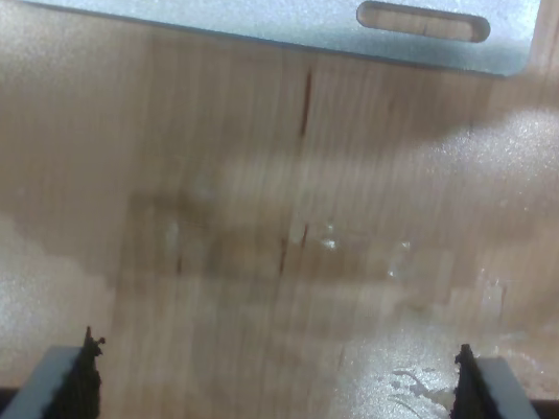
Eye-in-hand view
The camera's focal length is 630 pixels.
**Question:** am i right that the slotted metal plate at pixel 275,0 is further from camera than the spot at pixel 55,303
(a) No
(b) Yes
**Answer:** (a) No

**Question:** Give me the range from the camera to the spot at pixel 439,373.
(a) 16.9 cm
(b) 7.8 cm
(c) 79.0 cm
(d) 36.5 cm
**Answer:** (a) 16.9 cm

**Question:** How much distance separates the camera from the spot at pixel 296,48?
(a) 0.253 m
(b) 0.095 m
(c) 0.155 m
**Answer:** (c) 0.155 m

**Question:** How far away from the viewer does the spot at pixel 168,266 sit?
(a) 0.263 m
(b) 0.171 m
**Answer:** (b) 0.171 m

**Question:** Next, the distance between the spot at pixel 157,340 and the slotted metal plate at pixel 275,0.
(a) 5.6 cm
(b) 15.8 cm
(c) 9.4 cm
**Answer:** (c) 9.4 cm

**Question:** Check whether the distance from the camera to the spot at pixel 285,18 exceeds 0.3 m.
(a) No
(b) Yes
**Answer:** (a) No

